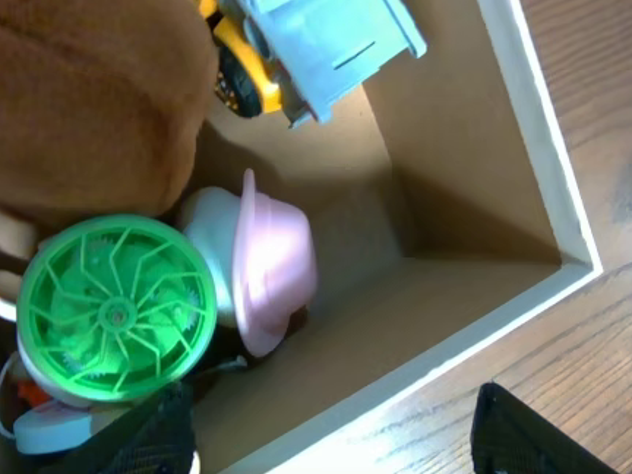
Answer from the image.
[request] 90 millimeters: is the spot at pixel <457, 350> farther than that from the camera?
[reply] Yes.
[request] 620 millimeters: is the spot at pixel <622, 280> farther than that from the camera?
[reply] No.
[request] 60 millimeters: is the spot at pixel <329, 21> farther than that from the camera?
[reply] Yes.
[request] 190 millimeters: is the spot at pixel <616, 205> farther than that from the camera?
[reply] Yes.
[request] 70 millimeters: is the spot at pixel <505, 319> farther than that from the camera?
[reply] Yes.
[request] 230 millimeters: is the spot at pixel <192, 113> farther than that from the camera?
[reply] No.
